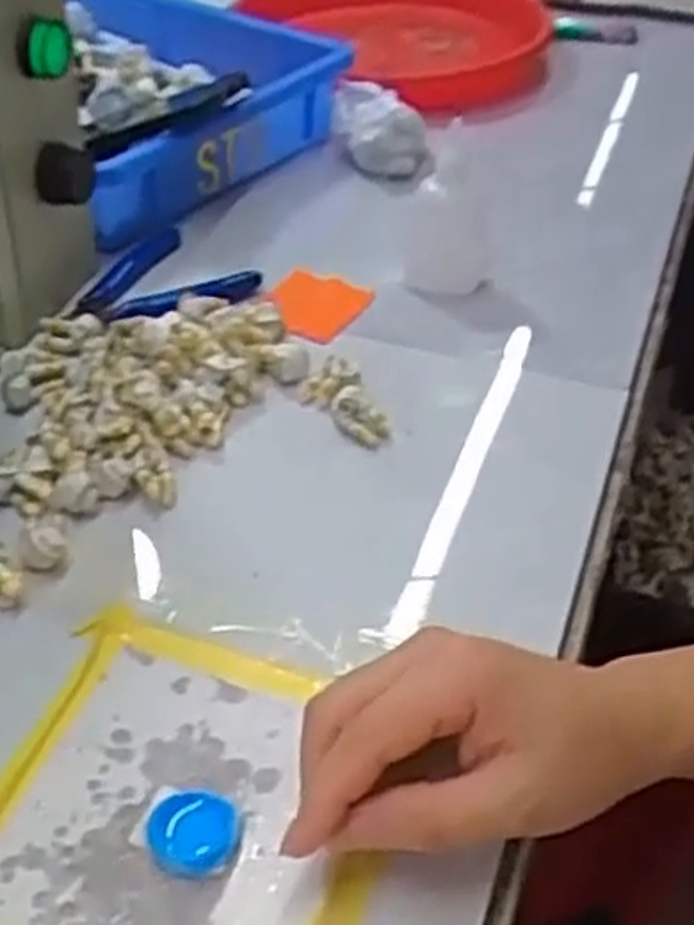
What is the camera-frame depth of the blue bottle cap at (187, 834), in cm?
37.1
